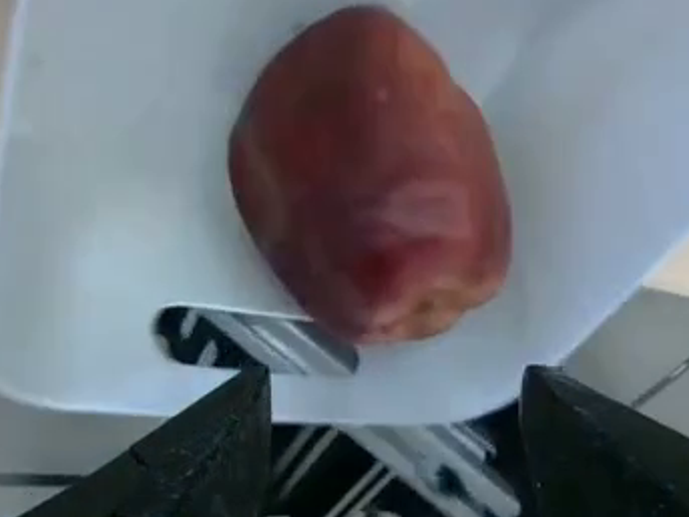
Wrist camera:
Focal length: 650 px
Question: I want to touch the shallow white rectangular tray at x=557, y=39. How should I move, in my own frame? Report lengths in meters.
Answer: 0.044 right, 0.059 up and 0.092 forward

